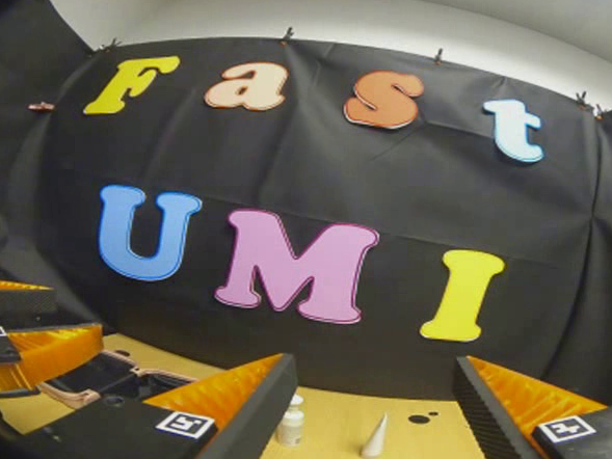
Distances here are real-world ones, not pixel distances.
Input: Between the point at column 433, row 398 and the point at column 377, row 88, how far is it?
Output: 970 mm
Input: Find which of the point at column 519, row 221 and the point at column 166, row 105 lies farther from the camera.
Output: the point at column 166, row 105
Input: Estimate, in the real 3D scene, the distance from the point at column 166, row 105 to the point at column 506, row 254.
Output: 1087 mm
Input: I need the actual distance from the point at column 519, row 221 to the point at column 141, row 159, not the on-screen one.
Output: 1073 mm
